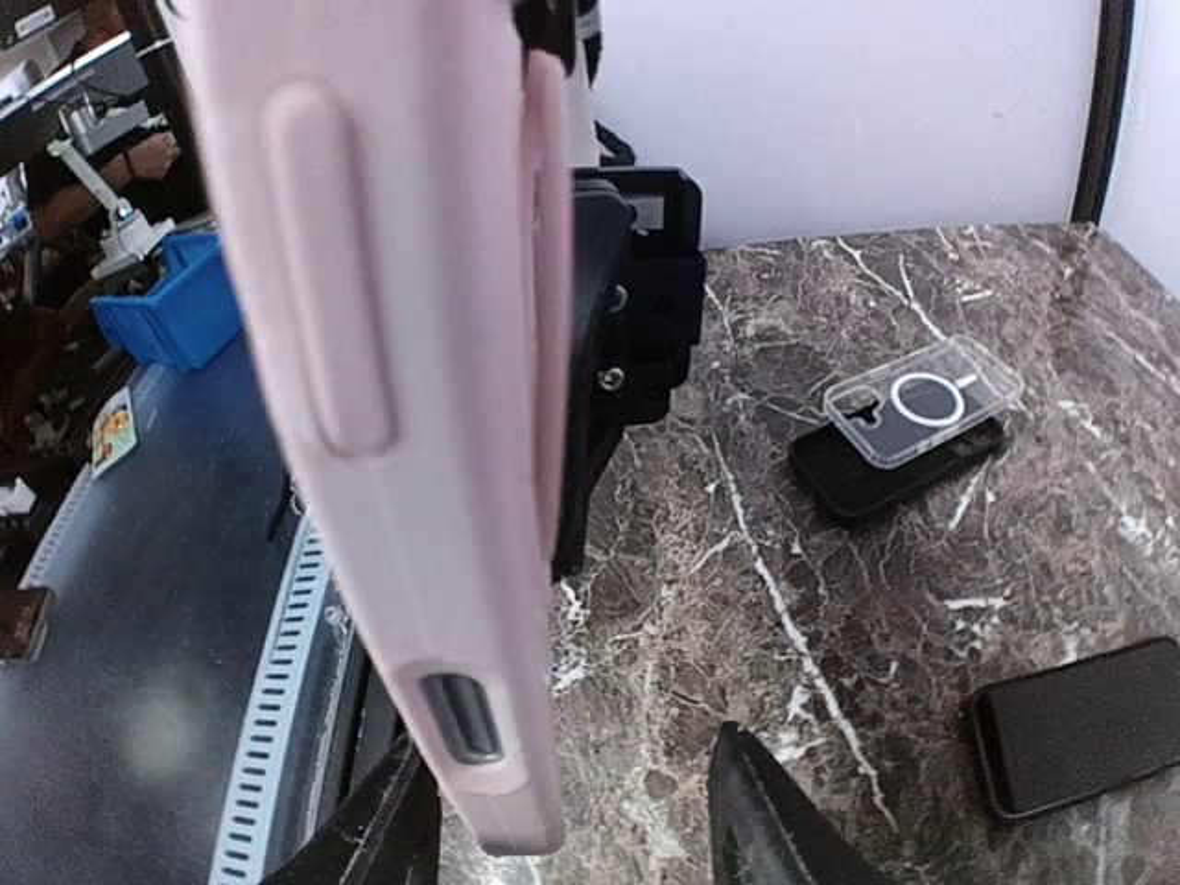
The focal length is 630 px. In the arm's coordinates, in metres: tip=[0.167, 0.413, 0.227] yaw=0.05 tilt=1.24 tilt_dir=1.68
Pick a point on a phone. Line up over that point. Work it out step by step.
Phone: pixel (1062, 736)
Spot straight below the gripper: (656, 883)
Offset right in the image ≈ 0.213 m
Offset up in the image ≈ 0.028 m
Image right, in the arm's axes = (cos(yaw), sin(yaw)) = (cos(0.05), sin(0.05)) = (0.999, 0.050)
Image up, in the arm's axes = (-sin(yaw), cos(yaw)) = (-0.050, 0.999)
Move = offset right × image right + offset up × image up = 0.213 × (0.999, 0.050) + 0.028 × (-0.050, 0.999) = (0.211, 0.039) m
Goal = tip + move = (0.167, 0.413) + (0.211, 0.039) = (0.378, 0.452) m
Distance to move = √(0.211² + 0.039²) = 0.215 m
Lined up before moving (within 0.02 m)? 0.215 ≥ 0.02, so no
